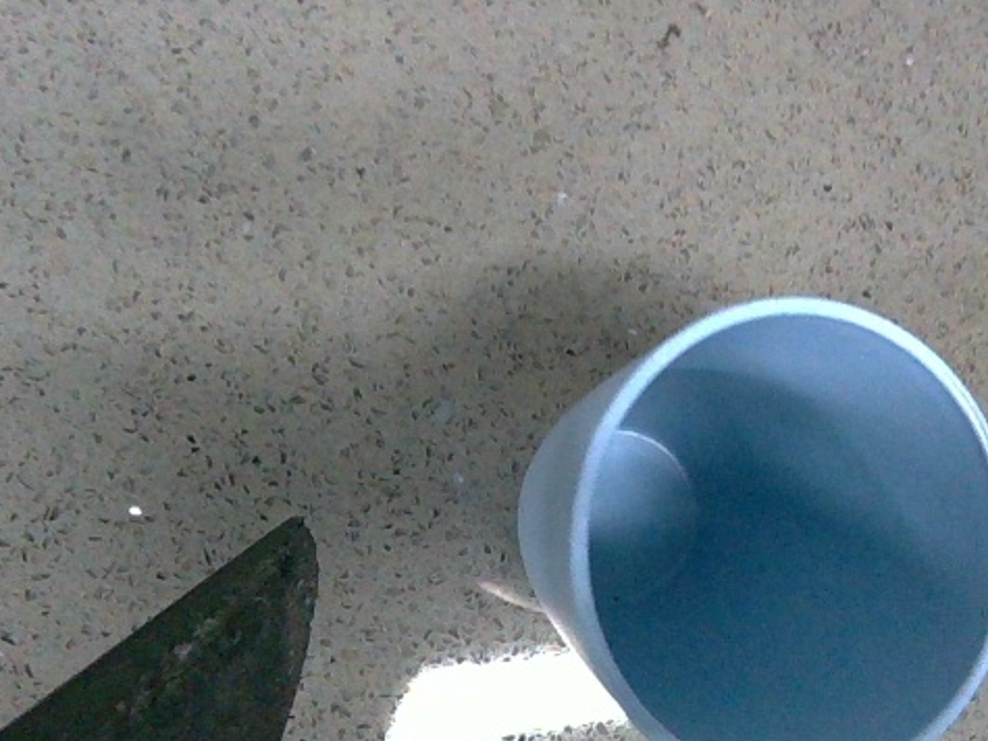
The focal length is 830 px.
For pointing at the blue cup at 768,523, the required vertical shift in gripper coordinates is down.
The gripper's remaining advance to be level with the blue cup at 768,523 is 0.08m.
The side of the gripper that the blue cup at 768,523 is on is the right.
